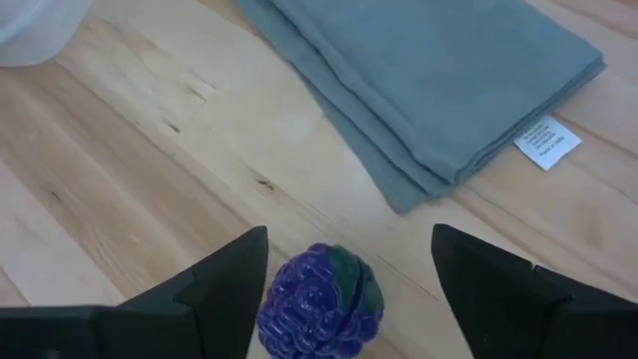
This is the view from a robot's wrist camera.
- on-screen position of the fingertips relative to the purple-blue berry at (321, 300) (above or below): Above.
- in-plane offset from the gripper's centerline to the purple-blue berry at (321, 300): Left by 1.0 cm / down by 3.2 cm.
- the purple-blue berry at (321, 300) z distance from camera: 12.6 cm.
